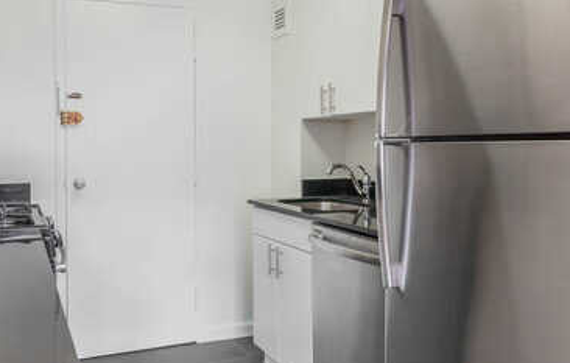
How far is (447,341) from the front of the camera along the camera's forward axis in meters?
1.58

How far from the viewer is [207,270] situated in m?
3.48

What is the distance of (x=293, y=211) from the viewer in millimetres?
2719

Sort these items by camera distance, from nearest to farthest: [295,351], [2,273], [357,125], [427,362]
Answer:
1. [2,273]
2. [427,362]
3. [295,351]
4. [357,125]

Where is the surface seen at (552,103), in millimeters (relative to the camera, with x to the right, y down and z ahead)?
(571, -167, 1319)

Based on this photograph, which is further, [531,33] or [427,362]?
[427,362]

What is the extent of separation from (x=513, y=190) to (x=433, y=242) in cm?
29

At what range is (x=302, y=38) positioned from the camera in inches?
128

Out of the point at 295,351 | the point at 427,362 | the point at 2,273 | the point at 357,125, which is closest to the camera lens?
the point at 2,273

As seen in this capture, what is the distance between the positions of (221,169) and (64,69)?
3.57ft

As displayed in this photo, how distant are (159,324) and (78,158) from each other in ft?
3.61

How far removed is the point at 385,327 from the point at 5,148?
2166 mm

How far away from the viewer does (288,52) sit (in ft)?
11.2

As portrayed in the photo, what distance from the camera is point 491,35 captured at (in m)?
1.46

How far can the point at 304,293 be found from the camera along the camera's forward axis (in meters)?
2.66

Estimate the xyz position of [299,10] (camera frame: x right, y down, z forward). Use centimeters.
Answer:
(7, -96, 327)

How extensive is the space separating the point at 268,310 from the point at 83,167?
4.25 feet

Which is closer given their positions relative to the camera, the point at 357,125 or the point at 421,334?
the point at 421,334

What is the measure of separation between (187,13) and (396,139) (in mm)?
2105

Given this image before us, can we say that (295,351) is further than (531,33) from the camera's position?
Yes

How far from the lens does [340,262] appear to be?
230cm

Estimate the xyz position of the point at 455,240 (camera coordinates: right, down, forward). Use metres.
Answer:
(0.44, 0.16, 1.55)

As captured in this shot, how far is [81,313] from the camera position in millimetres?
3116
